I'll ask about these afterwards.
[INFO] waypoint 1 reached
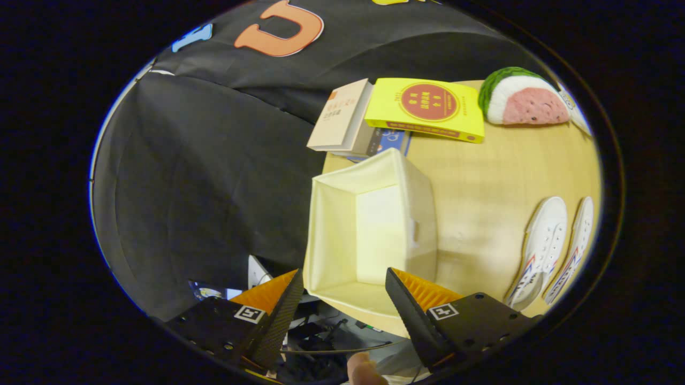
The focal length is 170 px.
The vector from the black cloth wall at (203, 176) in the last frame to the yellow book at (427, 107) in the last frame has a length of 88.4 centimetres.
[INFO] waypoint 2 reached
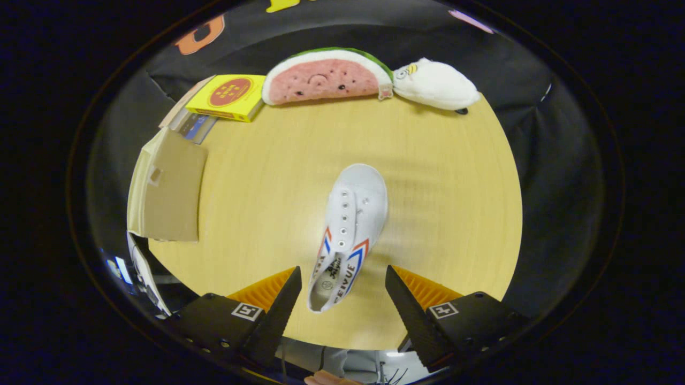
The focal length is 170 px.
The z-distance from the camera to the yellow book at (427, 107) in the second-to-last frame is 29.3 centimetres.
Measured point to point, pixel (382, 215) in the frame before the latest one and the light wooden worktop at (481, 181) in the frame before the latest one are 23.5 centimetres apart.
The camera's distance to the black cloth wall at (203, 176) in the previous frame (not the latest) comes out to 57.5 centimetres.
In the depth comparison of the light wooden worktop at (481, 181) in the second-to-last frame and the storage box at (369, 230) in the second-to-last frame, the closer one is the light wooden worktop.
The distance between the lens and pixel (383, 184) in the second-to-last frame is 37.1 centimetres.
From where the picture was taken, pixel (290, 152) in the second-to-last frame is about 81.3 centimetres away.
